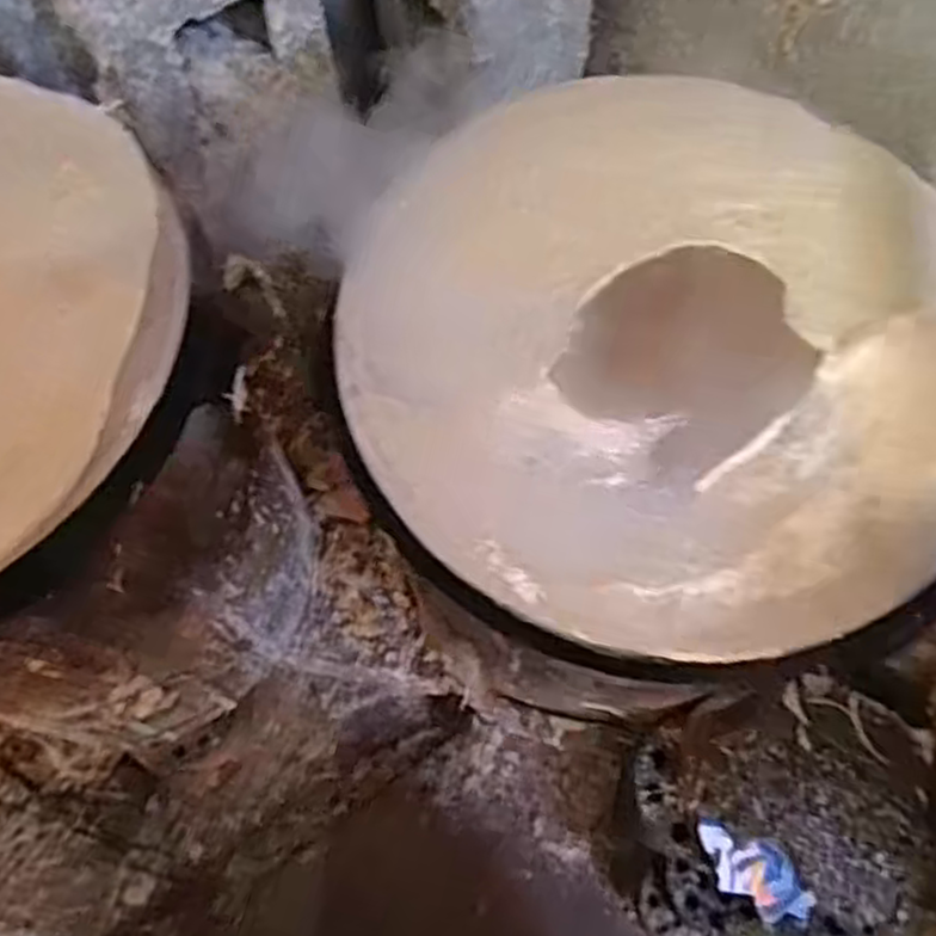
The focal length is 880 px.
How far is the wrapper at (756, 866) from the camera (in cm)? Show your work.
Edge pixels: (696, 829), (811, 912)
Real size ≈ 9.4 cm
Apparent size = √((811 − 696)² + (912 − 829)²) = 142 px
Distance = focal length × real size / apparent size = 880 × 9.4 / 142 = 58.3 cm
